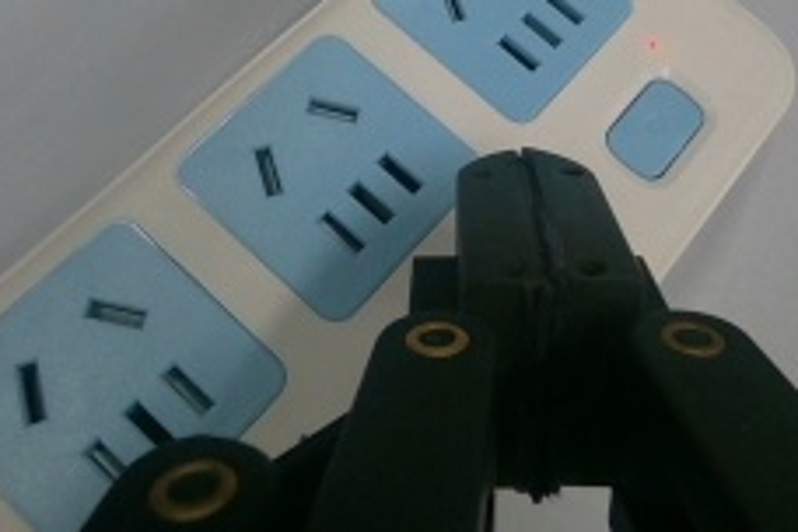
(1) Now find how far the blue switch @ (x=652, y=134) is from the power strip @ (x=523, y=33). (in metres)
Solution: 0.027 meters
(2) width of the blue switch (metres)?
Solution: 0.011 meters
